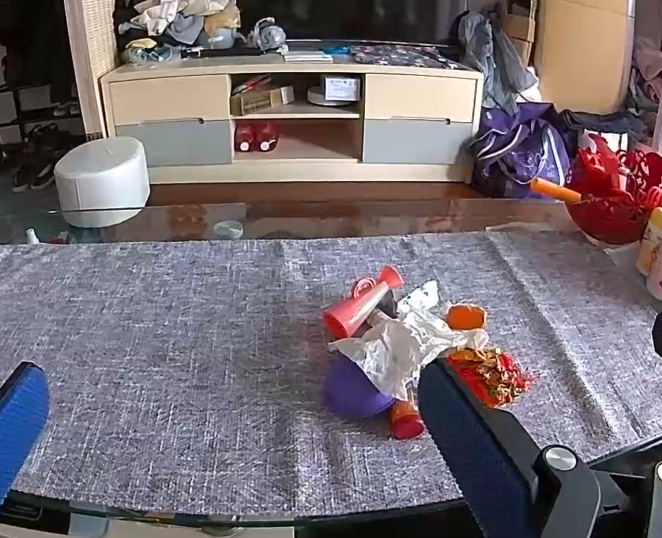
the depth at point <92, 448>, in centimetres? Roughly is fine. approximately 32cm
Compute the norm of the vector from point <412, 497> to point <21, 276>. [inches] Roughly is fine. approximately 21in
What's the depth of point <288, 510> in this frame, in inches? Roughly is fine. approximately 12in
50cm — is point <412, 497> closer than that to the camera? yep
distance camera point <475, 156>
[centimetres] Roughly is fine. approximately 173cm
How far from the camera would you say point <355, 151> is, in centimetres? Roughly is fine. approximately 178cm
